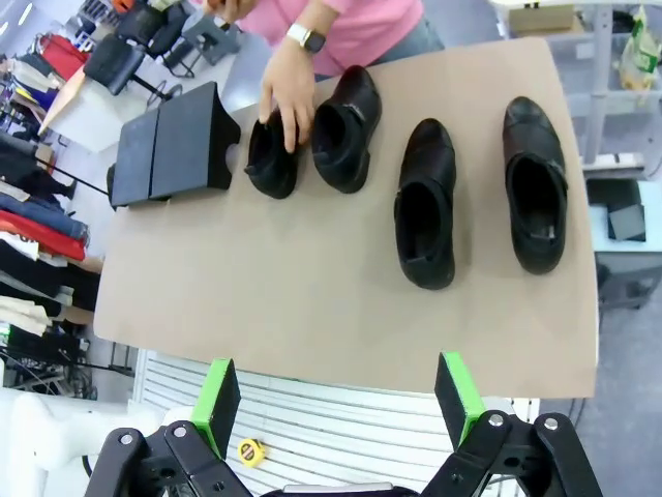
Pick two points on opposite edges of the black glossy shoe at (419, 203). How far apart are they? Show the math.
Real size ~ 7.3 cm
Endpoints: (395, 203), (452, 204)
Size in pixels = sqrt((452 - 395)**2 + (204 - 203)**2) = 57 px
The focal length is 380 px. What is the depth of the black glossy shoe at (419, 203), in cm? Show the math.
Depth = focal length * real size / size in pixels = 380 * 7.3 / 57 = 48.7 cm
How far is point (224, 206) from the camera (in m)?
0.78
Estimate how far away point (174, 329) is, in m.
0.76
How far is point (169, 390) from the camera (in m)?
0.91
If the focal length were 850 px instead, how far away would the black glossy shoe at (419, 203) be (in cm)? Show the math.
Depth = focal length * real size / size in pixels = 850 * 7.3 / 57 = 108.9 cm
